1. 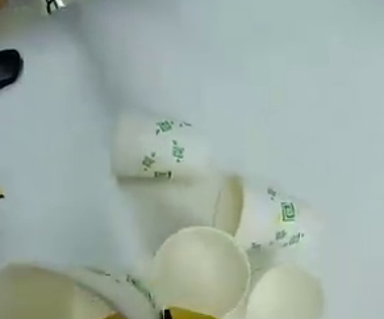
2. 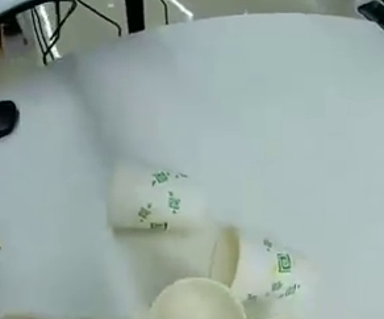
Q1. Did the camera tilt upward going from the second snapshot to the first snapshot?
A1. no

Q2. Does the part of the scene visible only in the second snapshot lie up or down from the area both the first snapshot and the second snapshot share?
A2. up

